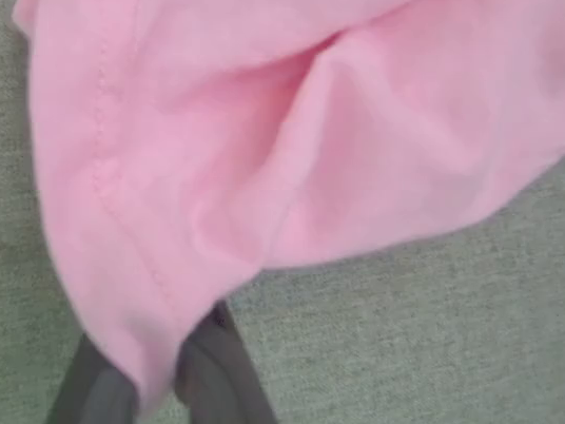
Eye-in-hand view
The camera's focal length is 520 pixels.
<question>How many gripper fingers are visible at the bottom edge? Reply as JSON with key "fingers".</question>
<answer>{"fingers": 2}</answer>
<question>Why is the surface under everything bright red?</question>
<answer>It isn't red, it's grey-green.</answer>
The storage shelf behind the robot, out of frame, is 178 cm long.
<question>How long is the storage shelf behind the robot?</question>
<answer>The storage shelf is 178 cm long.</answer>
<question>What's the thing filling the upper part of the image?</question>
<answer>It's a piece of soft pink fabric with a stitched hem.</answer>
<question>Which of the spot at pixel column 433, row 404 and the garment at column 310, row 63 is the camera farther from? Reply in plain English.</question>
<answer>From the camera's viewpoint, the farther of the spot at pixel column 433, row 404 and the garment at column 310, row 63 is the spot at pixel column 433, row 404.</answer>
